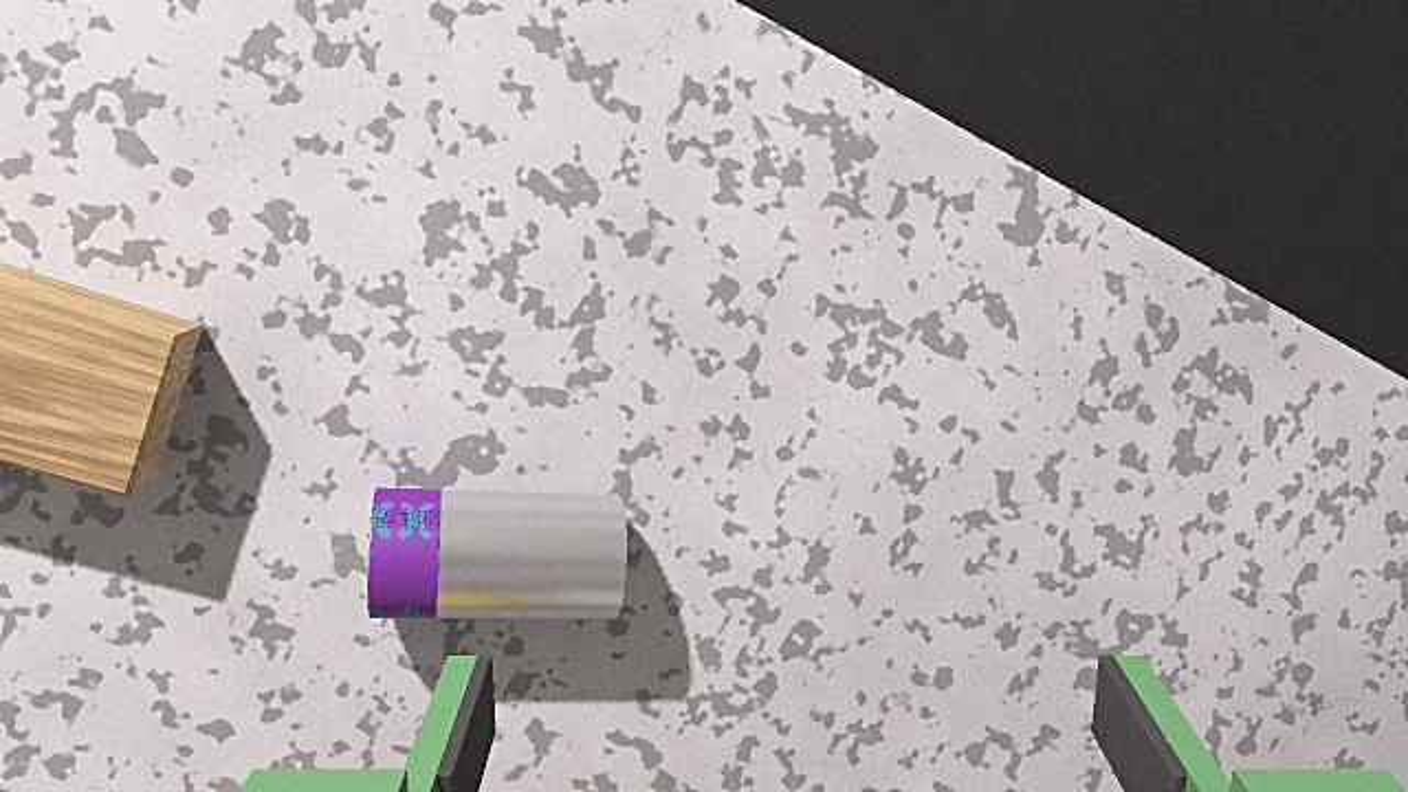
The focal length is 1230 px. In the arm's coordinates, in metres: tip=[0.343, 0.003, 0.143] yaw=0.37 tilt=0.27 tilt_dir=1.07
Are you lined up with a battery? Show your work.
Battery: pixel (496, 555)
Where the gripper would land: (619, 465)
Gap right in the image: about -0.028 m
Gap up in the image: about -0.013 m
Image right, in the arm's axes = (cos(yaw), sin(yaw)) = (cos(0.37), sin(0.37)) = (0.932, 0.362)
Image up, in the arm's axes = (-sin(yaw), cos(yaw)) = (-0.362, 0.932)
Move = gap right * image right + gap up * image up = -0.028 * (0.932, 0.362) + (-0.013) * (-0.362, 0.932) = (-0.021, -0.022) m
New position = tip + move = (0.343, 0.003) + (-0.021, -0.022) = (0.322, -0.019) m
Length of the move = sqrt((-0.021)^2 + (-0.022)^2) = 0.030 m
Lined up (within 0.02 m)? 0.030 >= 0.02, so no
